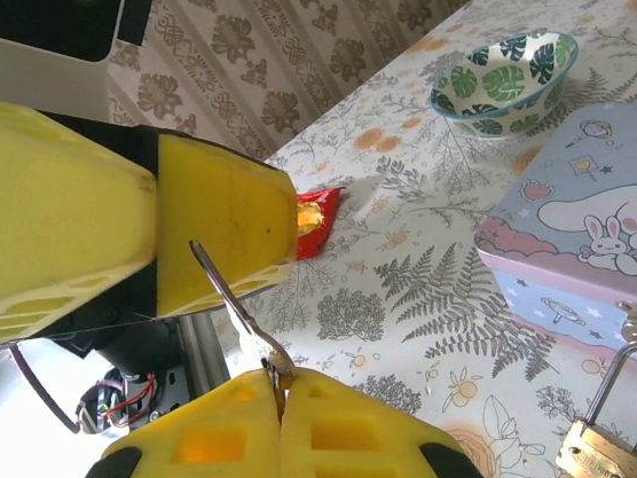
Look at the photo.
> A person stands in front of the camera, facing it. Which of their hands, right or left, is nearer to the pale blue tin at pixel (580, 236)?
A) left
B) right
A
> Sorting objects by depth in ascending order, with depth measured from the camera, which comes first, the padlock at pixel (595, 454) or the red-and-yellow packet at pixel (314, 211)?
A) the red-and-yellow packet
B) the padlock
B
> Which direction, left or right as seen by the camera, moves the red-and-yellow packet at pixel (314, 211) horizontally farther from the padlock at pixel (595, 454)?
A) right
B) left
B
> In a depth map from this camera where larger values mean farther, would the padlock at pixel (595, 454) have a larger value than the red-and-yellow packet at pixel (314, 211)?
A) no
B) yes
A
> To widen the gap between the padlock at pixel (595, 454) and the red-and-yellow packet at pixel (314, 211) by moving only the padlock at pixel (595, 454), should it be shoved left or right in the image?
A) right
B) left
A
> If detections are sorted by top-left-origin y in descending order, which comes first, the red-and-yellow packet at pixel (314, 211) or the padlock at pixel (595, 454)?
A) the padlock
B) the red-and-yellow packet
A
